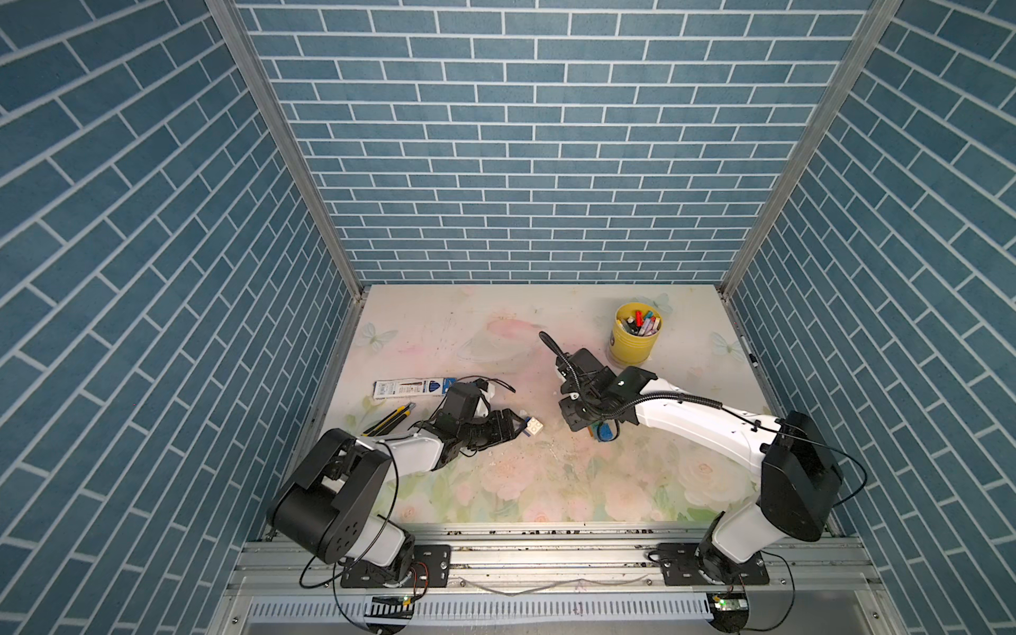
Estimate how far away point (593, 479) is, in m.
0.865
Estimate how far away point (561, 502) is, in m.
0.832
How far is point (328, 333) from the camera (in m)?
1.114
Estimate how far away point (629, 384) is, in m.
0.605
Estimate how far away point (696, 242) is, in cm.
114.2
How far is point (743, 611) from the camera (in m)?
0.723
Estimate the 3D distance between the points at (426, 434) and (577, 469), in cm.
38.4
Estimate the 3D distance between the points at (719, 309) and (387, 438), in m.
1.042
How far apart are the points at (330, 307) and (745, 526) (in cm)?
110.6
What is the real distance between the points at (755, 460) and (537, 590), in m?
0.498
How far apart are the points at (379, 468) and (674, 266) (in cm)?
104.9
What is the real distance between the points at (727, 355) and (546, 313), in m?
0.527
